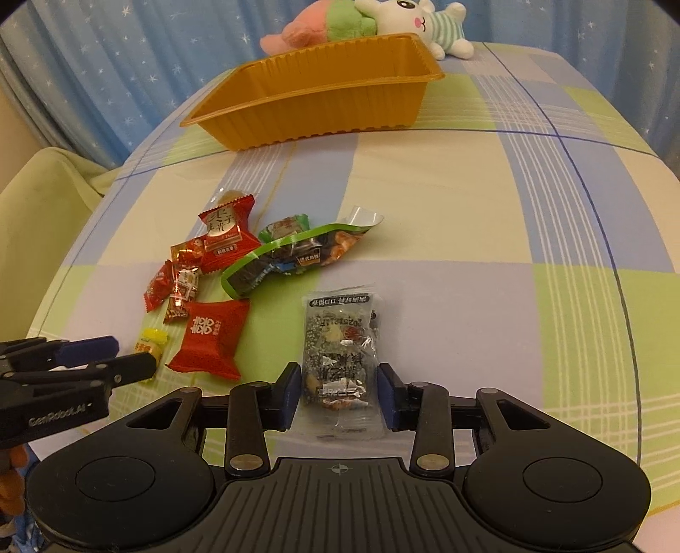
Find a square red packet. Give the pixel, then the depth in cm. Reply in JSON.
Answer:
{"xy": [211, 337], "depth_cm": 18.4}

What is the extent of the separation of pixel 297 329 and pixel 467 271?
0.12 meters

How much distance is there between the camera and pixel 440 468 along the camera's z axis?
0.182 feet

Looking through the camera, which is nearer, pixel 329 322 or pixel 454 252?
pixel 329 322

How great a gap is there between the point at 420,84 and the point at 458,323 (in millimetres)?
216

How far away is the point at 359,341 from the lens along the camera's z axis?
0.15 metres

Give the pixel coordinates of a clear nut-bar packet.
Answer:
[340,362]

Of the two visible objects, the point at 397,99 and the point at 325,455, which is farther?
the point at 397,99

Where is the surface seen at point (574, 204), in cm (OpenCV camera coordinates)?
(19.6, -7.5, 20.4)

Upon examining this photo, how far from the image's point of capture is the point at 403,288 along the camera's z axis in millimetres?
201

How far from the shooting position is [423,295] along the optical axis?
7.69 inches

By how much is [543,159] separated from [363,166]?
6.99 inches

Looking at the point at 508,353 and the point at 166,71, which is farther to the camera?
the point at 166,71

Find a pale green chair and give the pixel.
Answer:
(38, 191)

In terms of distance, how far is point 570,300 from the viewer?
167 millimetres

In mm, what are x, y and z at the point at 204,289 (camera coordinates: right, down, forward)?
(-107, -4, 238)

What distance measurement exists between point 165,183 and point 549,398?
1.485 ft

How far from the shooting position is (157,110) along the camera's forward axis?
31.27 inches

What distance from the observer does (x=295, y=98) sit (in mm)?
259

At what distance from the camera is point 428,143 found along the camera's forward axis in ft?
0.91

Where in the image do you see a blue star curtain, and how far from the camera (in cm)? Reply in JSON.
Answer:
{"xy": [127, 64], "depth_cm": 63.5}
